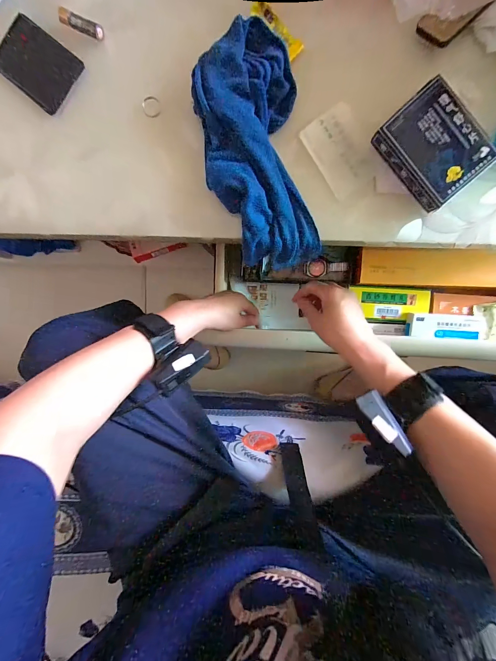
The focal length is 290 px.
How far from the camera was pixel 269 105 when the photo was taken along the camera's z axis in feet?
0.98

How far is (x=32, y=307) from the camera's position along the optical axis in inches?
43.55

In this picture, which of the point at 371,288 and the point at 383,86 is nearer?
the point at 383,86

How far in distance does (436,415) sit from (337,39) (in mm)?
409

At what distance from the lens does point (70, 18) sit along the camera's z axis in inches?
12.29

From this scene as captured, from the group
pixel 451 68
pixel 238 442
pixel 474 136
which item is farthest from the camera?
pixel 238 442

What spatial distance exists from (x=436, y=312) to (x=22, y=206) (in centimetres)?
62.2

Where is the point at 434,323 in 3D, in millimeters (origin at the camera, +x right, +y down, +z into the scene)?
(308, -11, 473)

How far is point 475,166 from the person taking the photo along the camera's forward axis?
0.28 meters

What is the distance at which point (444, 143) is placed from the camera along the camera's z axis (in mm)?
273

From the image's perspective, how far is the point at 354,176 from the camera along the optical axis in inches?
12.42

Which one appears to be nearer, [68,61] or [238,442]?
[68,61]

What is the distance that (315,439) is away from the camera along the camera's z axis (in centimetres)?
49.0

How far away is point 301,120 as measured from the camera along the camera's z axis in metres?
0.31

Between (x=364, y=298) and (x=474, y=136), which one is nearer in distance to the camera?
(x=474, y=136)

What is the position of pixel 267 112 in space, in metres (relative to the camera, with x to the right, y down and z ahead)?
(0.021, -0.228, 0.299)

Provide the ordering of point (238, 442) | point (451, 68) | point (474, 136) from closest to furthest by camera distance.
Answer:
point (474, 136)
point (451, 68)
point (238, 442)

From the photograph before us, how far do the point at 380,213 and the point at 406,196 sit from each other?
0.03 meters

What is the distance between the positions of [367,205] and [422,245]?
0.250 ft

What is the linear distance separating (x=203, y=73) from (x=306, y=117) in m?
0.12

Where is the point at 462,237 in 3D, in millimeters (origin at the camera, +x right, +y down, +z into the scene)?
(233, -101, 309)

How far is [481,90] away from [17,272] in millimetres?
1306

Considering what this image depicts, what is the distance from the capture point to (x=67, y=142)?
34.1 cm
